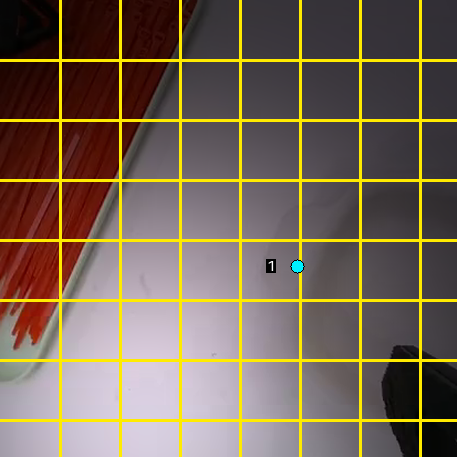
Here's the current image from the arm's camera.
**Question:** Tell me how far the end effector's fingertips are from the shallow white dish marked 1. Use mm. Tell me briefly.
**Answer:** Close to 180 millimeters.

